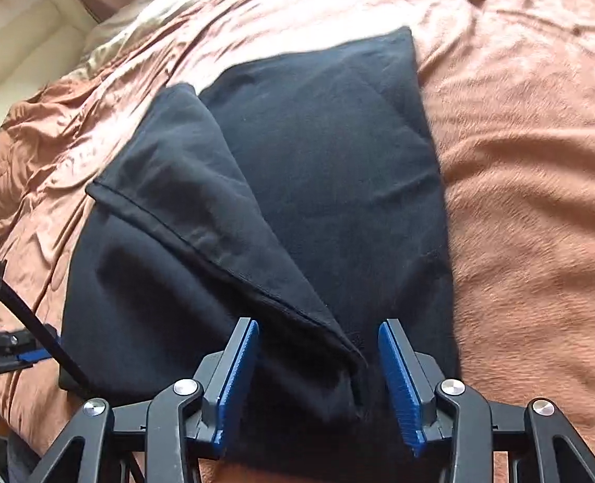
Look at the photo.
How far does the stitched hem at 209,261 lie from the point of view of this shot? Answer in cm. 16.3 cm
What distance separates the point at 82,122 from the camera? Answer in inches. 24.7 in
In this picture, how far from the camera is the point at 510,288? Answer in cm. 13.1 cm
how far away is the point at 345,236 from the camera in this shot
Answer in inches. 6.5 in
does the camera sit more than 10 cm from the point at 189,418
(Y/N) N
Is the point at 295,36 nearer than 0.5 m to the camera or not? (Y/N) Y
